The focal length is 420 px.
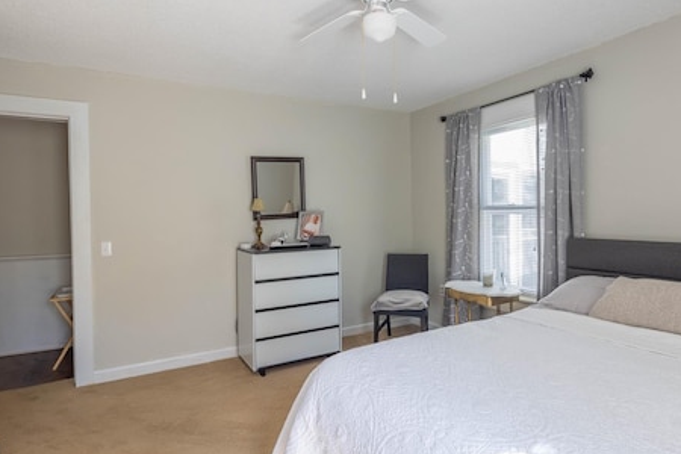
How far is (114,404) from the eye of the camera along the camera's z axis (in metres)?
2.92

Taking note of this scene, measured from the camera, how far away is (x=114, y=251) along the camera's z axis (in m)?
3.32

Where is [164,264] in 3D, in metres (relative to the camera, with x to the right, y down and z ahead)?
(-1.45, 0.30, 3.50)

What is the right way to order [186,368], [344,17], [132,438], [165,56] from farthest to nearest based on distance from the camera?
1. [186,368]
2. [165,56]
3. [132,438]
4. [344,17]

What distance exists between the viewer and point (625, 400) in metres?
1.32

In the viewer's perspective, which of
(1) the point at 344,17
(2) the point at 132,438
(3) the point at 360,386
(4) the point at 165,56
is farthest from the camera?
(4) the point at 165,56

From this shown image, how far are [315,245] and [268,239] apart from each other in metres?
0.48

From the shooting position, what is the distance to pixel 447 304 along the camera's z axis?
12.8 feet

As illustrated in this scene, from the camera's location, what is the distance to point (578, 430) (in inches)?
45.1

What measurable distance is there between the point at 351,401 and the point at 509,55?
2.57 m

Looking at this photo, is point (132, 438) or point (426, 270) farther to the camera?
point (426, 270)

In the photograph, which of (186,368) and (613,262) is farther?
(186,368)

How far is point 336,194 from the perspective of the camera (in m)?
4.18

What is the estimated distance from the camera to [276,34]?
253cm

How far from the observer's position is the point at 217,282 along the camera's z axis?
3.69 meters

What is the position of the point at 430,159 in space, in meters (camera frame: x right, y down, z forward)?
(0.95, -0.70, 4.29)

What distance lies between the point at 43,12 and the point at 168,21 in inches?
25.0

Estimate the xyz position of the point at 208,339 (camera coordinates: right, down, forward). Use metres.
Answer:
(-1.15, 0.98, 3.68)

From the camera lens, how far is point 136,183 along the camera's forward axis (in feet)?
11.1

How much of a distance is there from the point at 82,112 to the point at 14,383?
2.17 metres

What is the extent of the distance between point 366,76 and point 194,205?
1797 mm

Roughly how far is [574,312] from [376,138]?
267 centimetres

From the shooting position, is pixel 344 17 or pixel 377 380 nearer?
pixel 377 380
